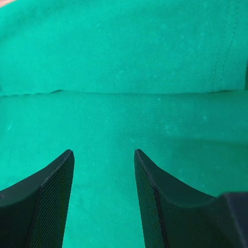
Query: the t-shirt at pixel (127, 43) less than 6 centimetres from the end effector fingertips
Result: no
